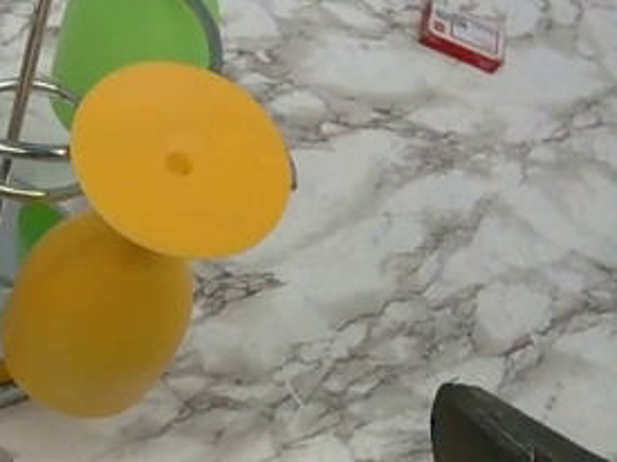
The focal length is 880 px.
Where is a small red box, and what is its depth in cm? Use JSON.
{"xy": [452, 34], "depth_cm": 70.5}
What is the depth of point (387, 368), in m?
0.565
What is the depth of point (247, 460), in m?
0.509
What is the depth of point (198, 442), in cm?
50.5
